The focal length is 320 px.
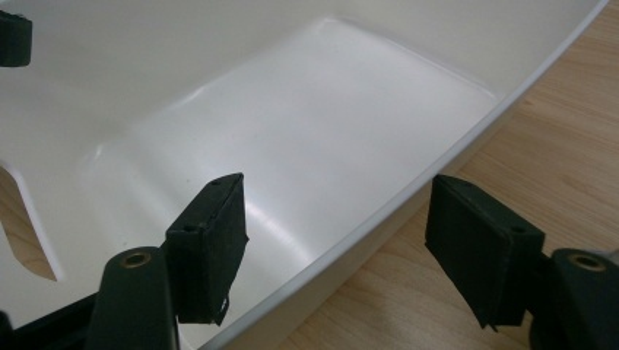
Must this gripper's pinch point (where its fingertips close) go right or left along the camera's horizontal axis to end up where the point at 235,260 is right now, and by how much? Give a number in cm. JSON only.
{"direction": "left", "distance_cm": 2.8}

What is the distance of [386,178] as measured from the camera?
0.632ft

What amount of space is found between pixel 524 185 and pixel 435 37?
128 mm

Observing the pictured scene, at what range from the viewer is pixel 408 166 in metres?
0.196

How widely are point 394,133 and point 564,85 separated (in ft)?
0.456

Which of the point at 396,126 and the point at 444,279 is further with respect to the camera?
the point at 396,126

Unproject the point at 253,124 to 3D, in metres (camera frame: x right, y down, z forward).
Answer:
(-0.039, -0.035, 0.222)

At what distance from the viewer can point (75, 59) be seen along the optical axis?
0.189 metres

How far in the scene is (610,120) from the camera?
0.211m

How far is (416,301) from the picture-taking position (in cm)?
15.5

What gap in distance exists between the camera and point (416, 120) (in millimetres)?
215

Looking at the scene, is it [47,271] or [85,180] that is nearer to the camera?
[47,271]

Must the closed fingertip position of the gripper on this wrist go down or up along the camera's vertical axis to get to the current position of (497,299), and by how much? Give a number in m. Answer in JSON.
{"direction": "down", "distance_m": 0.021}

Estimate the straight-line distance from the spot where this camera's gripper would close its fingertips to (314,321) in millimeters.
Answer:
75

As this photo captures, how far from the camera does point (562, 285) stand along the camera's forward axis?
5.9 centimetres

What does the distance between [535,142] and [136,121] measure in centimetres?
27.2

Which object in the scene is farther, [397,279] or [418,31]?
[418,31]

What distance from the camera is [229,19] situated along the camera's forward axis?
0.757 ft

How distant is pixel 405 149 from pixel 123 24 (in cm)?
19.1

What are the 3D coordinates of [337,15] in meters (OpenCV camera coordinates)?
(0.026, -0.140, 0.278)

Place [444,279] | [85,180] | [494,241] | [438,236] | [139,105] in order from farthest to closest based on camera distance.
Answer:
[139,105], [85,180], [444,279], [438,236], [494,241]

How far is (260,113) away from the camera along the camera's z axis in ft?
0.748

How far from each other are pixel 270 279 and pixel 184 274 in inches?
4.09

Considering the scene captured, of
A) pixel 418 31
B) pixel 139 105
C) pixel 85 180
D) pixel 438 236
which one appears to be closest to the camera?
pixel 438 236

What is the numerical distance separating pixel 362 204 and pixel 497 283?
11.6 centimetres

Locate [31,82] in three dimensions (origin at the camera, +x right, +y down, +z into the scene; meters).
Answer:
(-0.163, -0.054, 0.185)

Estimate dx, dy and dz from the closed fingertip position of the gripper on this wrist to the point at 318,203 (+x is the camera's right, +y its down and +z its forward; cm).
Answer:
(-0.3, 1.0, 7.4)
